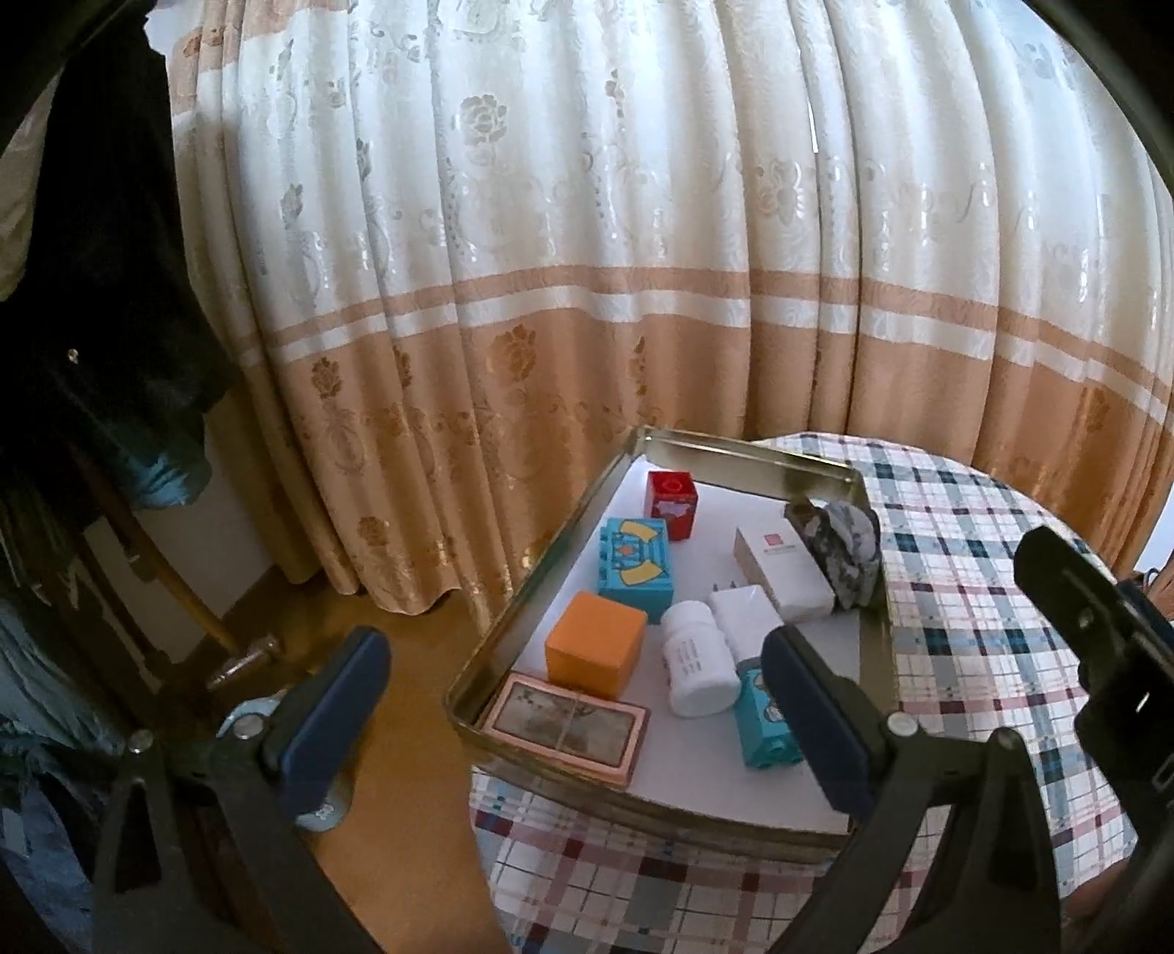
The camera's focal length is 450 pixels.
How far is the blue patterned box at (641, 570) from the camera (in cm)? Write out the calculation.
Physical span ≈ 4.3 cm
Edges: (597, 570), (672, 570)
Span in the image = 672 - 597 = 75 px
Depth = focal length · physical span / span in the image = 450 · 4.3 / 75 = 25.8 cm
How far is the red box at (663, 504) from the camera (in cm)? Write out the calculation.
Physical span ≈ 3.5 cm
Edges: (645, 503), (696, 508)
Span in the image = √((696 - 645)² + (508 - 503)²) = 51 px
Depth = focal length · physical span / span in the image = 450 · 3.5 / 51 = 30.9 cm
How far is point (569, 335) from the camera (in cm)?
61.2
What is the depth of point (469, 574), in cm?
85.1
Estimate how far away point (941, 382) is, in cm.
38.1
